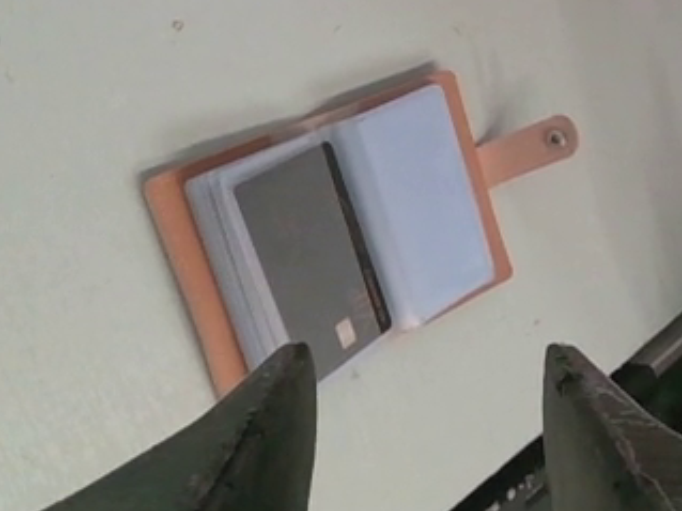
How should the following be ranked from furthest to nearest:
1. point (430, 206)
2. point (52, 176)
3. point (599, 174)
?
1. point (599, 174)
2. point (430, 206)
3. point (52, 176)

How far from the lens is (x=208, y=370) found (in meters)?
0.36

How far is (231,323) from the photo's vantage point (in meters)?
0.36

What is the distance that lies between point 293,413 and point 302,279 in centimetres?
24.4

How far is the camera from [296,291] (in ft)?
1.19

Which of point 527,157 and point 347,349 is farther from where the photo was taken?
point 527,157

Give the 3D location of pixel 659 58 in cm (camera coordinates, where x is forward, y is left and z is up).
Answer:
(53.5, -19.2, 11.8)

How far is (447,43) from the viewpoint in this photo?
432mm

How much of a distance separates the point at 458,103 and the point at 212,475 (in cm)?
35.0

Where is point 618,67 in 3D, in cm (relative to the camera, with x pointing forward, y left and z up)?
(51.0, -15.9, 10.7)

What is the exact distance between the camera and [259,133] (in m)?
0.37

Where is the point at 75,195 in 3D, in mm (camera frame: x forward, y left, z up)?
(329, 91, 21)

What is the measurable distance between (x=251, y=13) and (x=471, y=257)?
5.78 inches

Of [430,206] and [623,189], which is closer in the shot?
[430,206]

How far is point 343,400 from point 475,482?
0.10 m

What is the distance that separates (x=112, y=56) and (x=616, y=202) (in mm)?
298

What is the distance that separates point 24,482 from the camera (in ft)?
1.05

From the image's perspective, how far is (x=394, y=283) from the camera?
397 millimetres

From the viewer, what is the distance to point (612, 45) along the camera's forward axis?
50.6 centimetres

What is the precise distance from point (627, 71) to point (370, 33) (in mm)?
189

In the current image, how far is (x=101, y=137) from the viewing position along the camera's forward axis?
0.33 metres

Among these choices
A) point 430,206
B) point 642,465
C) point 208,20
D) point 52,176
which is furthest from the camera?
point 430,206

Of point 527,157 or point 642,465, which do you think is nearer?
point 642,465
